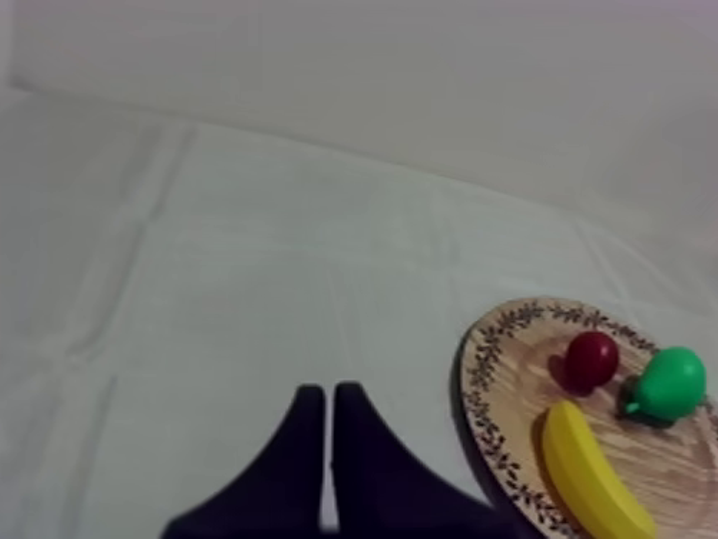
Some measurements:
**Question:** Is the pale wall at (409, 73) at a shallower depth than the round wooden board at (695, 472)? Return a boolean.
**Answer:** False

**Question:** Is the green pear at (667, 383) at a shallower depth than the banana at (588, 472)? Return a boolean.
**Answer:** False

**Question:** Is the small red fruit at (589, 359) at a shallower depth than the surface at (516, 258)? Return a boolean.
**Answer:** True

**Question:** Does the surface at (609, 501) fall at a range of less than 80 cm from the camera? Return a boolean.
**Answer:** True

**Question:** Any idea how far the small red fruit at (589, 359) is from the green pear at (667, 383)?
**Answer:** Around 82 mm

